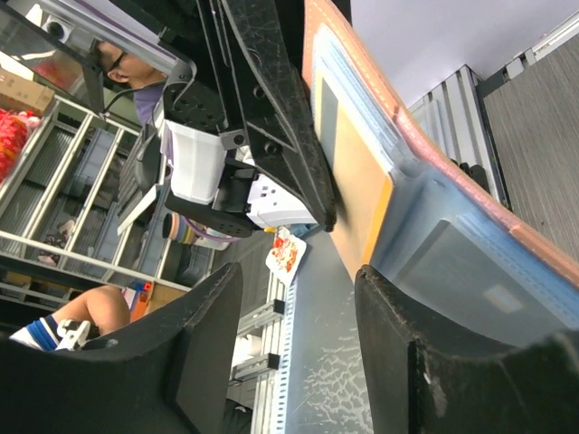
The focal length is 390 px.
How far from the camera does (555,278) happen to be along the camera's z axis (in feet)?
0.274

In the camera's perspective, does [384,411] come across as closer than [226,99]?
Yes

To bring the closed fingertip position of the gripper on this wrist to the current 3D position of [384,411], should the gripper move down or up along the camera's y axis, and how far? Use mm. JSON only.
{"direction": "down", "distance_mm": 27}

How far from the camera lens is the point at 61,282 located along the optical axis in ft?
11.906

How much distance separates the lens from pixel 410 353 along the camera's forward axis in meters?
0.068

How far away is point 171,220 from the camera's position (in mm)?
3611

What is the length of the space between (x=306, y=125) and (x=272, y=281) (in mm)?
809

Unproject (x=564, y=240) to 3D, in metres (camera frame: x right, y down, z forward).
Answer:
(0.295, 0.025, 0.405)

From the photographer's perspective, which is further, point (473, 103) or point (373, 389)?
point (473, 103)

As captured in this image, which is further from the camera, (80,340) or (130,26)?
(80,340)

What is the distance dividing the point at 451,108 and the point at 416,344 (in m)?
0.648

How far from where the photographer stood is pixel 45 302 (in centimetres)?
402.7

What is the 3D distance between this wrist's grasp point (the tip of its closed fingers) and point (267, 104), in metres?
0.088

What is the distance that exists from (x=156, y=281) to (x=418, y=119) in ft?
10.973

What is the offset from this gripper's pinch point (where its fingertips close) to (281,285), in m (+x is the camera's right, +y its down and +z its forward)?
(-0.019, 0.135, 0.741)

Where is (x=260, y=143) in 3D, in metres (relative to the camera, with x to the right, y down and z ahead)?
(-0.015, -0.038, 0.202)

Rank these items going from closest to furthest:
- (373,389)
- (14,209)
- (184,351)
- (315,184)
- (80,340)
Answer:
(184,351)
(373,389)
(315,184)
(80,340)
(14,209)

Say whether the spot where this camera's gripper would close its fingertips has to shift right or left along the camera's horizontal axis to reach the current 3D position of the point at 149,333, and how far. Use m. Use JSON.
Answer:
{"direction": "left", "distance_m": 0.031}

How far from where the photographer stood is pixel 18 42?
1.974ft

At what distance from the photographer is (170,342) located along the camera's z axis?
73 millimetres

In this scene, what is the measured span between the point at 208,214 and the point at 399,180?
1.409 feet

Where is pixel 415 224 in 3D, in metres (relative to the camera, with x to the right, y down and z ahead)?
(0.037, 0.002, 0.113)

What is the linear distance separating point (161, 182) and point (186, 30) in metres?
0.381

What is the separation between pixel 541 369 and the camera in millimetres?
36

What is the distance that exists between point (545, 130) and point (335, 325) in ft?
1.425

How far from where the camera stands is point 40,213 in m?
3.476

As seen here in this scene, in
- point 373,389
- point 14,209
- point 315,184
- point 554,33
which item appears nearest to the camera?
point 373,389
